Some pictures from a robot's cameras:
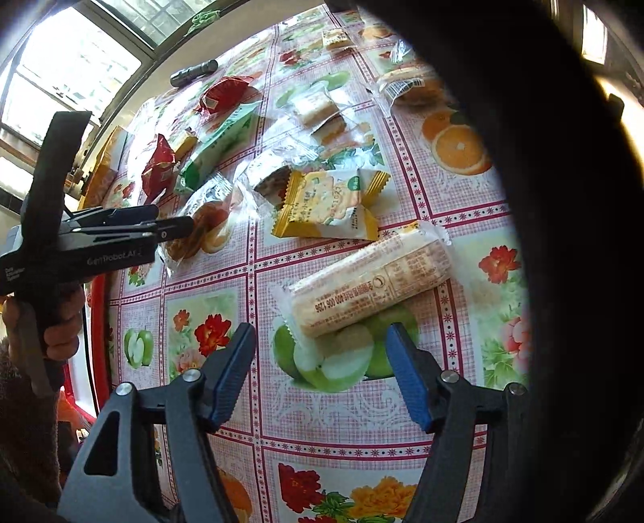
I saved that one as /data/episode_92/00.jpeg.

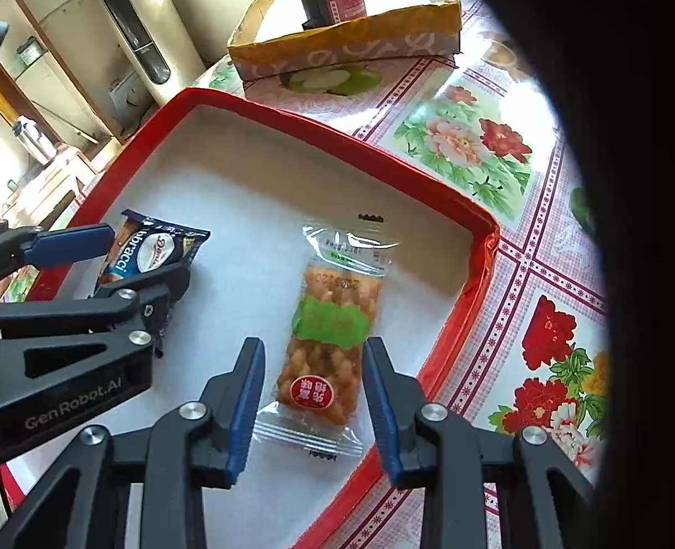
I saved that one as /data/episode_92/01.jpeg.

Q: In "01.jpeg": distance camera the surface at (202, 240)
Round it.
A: 16 centimetres.
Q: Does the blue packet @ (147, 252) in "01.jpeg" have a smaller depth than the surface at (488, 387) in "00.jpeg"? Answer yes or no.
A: No.
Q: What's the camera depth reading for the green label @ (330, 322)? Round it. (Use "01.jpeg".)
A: 14 centimetres.
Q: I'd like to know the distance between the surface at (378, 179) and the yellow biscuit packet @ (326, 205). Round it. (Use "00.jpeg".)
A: 4 centimetres.
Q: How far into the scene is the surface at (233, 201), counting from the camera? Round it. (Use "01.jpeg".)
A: 18 centimetres.
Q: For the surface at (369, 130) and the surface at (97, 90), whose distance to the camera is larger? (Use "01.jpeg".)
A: The surface at (97, 90).
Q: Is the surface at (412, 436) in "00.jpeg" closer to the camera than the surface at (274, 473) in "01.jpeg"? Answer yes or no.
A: Yes.
